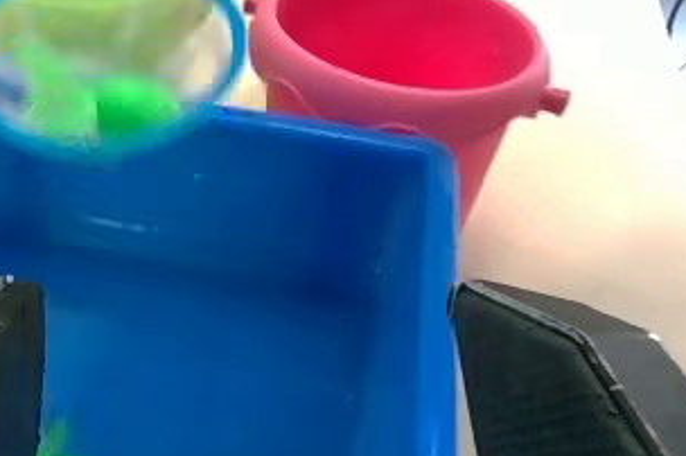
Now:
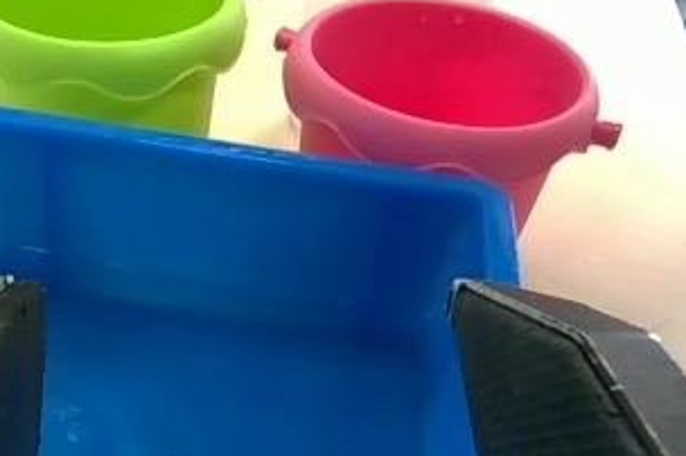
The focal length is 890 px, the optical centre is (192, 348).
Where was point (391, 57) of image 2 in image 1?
[358, 24]
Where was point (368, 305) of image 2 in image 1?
[321, 261]
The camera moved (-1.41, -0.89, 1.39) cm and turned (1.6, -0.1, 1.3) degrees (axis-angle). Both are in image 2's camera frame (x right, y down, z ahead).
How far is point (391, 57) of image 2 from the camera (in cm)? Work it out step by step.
In image 1: (358, 24)
Lens distortion: small
Corrected for the turn = (358, 24) rotated by (-1.6, 0.1, -1.3) degrees = (351, 48)
Parallax in x = 351 - 391 = -40 px
Pixels from centre = 351 - 192 = 159 px
Depth = (focal length · move right - pixels from centre · move ahead) / parallax = (890 · (-1.41) - 159 · 1.39) / (-40) = (-1254.9 - 221.01) / (-40) = -1475.91 / (-40) = 36.9 cm
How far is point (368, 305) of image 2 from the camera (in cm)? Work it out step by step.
In image 1: (321, 261)
Lens distortion: small
Corrected for the turn = (321, 261) rotated by (-1.6, 0.1, -1.3) degrees = (321, 283)
Parallax in x = 321 - 368 = -47 px
Pixels from centre = 321 - 192 = 129 px
Depth = (focal length · move right - pixels from centre · move ahead) / parallax = (890 · (-1.41) - 129 · 1.39) / (-47) = (-1254.9 - 179.31) / (-47) = -1434.21 / (-47) = 30.5 cm
